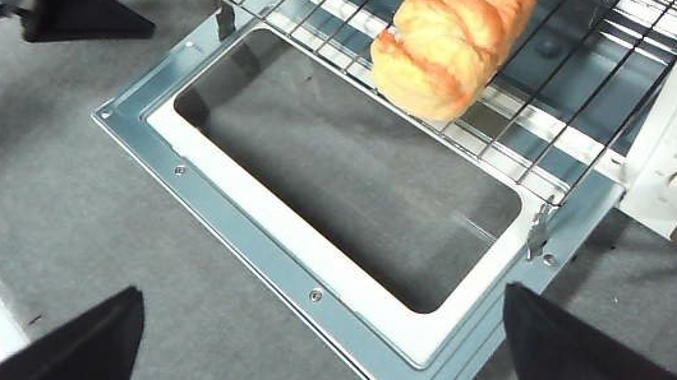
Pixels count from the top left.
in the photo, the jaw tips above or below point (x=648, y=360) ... above
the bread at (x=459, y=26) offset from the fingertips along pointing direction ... 17.3 centimeters
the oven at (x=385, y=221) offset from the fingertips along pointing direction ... 22.4 centimeters
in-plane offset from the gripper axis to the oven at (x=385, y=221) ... right by 3.9 centimeters, down by 9.4 centimeters
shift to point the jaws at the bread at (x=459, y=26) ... right by 6.4 centimeters, up by 3.5 centimeters
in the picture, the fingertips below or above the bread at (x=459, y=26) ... below
